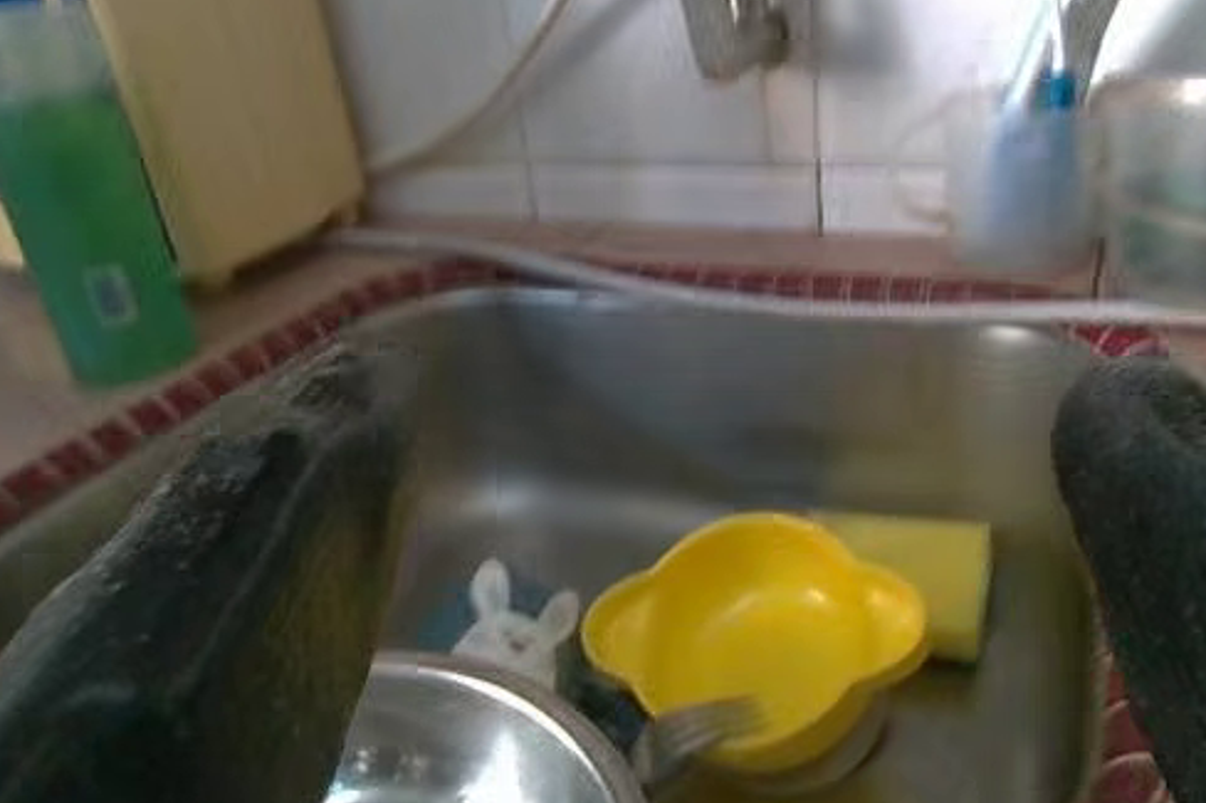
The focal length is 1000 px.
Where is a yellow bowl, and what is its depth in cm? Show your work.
Position in the image: (762, 609)
Edges: (667, 554), (861, 716)
Size in the image = √((861 − 667)² + (716 − 554)²) = 253 px
Physical size ≈ 10.9 cm
Depth = focal length × physical size ÷ size in the image = 1000 × 10.9 ÷ 253 = 43.1 cm
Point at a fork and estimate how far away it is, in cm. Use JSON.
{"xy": [685, 732], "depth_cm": 39.6}
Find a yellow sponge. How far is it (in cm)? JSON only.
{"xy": [942, 554], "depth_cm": 48.7}
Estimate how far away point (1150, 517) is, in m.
0.080
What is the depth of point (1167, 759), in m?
0.078
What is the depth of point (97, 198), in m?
0.449
